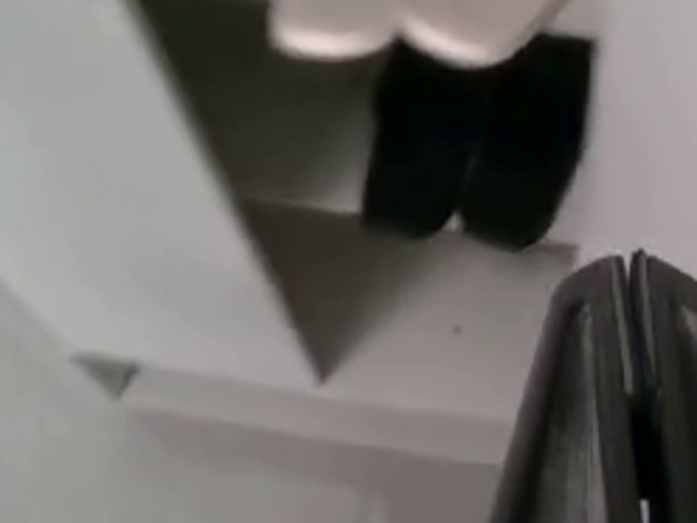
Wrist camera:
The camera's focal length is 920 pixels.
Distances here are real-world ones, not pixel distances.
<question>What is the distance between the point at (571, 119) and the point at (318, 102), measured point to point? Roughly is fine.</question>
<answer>about 232mm</answer>
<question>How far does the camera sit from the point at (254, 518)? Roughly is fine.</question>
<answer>about 1028mm</answer>
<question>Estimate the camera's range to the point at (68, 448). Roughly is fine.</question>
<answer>about 1113mm</answer>
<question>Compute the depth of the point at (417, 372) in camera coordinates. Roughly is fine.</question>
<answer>about 935mm</answer>
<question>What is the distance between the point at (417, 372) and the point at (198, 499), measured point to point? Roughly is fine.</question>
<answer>about 299mm</answer>
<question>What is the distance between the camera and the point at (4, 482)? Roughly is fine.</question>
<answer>about 1107mm</answer>
